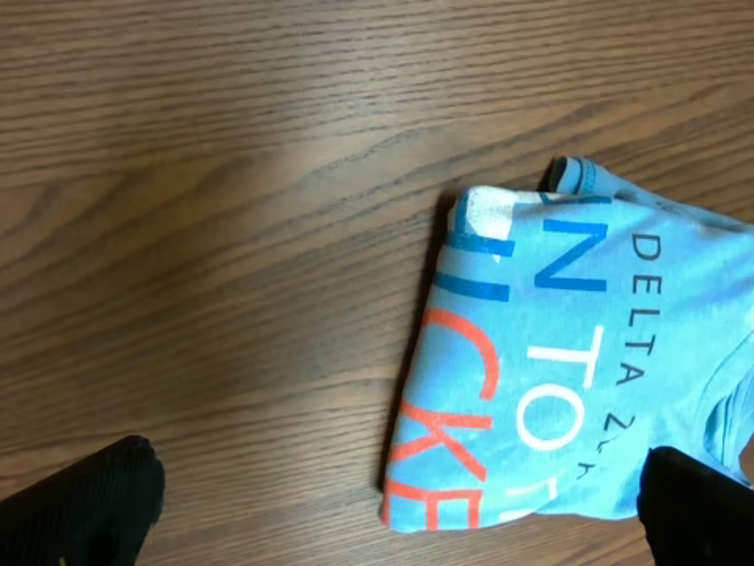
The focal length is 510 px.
Prompt: By how much, and which way, is the blue fabric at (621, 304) off to the side of the gripper? Measure in inches. Number only. Use signs: + is right.
Response: 4.1

Prompt: What's the approach-axis offset to the blue fabric from the fingertips? Measure in inches. Number only.
Response: 5.4

